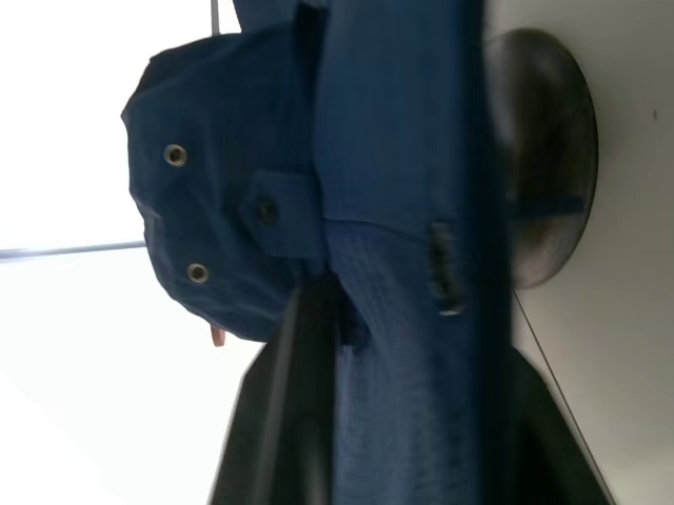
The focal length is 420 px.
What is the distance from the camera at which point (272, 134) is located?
115 millimetres

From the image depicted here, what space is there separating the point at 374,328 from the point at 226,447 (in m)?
0.04

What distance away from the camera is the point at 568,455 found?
0.06 m

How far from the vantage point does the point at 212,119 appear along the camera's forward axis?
11.7 cm

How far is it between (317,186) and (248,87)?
0.04 metres

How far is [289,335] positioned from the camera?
73mm

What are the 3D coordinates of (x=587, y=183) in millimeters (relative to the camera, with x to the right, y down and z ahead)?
(112, -32, 184)

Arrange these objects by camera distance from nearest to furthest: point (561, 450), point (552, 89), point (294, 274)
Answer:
point (561, 450) < point (294, 274) < point (552, 89)

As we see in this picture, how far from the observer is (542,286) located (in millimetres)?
223

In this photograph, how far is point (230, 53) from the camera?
4.44 inches

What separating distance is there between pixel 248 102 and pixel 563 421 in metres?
0.10

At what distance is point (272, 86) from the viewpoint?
113 mm

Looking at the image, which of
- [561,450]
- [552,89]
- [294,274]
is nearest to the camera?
[561,450]

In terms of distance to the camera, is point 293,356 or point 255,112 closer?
point 293,356

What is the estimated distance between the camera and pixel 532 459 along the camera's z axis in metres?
0.06

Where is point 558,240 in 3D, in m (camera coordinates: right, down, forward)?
(0.109, -0.007, 0.204)

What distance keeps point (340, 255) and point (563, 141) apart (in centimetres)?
15.5

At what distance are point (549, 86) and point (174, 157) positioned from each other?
174mm

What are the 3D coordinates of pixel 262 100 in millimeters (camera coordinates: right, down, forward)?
(-21, -43, 115)

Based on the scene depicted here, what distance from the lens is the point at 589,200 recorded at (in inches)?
7.27

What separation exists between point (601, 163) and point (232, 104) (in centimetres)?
15.3

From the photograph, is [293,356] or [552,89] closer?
[293,356]
